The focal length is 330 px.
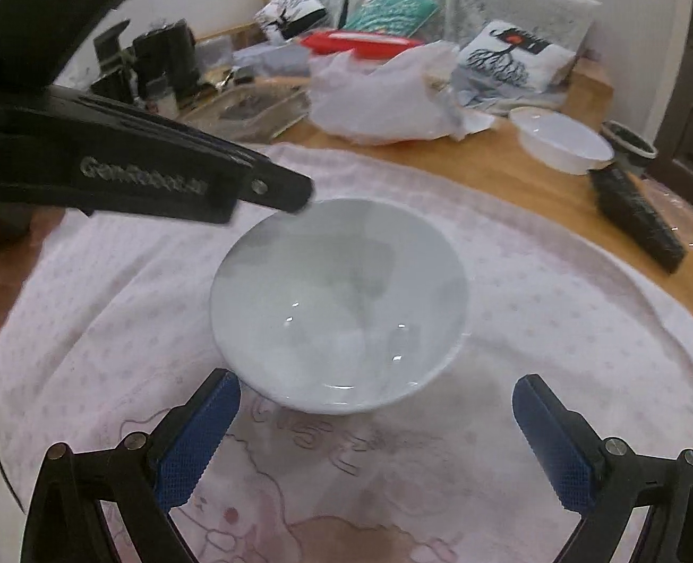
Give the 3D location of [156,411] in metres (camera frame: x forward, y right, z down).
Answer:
(0.161, -0.115, 0.077)

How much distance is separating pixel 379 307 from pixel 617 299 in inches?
7.54

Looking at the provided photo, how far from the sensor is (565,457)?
6.2 cm

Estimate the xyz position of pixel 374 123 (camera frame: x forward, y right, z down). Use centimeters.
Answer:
(29.2, 2.5, -15.4)

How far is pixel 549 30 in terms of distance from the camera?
0.837 metres

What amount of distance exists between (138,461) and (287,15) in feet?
6.635

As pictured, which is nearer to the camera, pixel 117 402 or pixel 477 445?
pixel 477 445

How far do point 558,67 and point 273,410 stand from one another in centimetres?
138.2

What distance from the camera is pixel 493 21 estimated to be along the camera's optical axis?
0.957 metres

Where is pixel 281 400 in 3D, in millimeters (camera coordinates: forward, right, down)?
(109, -23, 42)

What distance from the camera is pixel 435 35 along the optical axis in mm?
1151

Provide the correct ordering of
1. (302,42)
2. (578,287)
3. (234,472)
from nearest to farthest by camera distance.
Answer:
(234,472), (578,287), (302,42)

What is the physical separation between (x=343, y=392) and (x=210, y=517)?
0.100 metres

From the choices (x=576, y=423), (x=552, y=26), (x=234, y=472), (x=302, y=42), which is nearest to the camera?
(x=576, y=423)

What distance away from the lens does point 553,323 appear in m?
0.184

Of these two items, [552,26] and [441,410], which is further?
[552,26]

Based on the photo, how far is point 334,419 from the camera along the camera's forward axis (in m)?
0.157

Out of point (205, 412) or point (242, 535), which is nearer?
point (205, 412)

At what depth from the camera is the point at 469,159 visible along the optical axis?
0.320m

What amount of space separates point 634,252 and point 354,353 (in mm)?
284

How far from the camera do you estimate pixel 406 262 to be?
0.168 metres

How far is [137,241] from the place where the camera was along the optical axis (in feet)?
0.856

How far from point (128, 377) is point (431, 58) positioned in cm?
35.0
